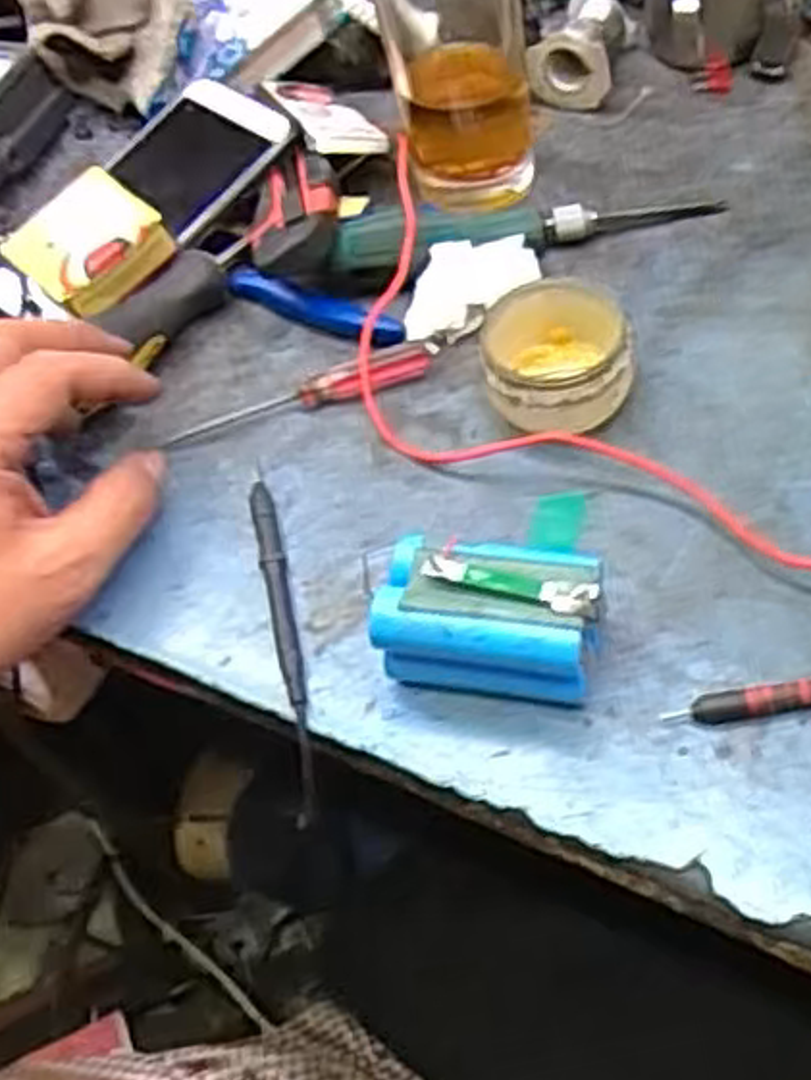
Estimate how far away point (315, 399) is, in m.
0.505
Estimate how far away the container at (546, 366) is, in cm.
49.5
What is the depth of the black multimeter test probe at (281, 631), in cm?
44.4
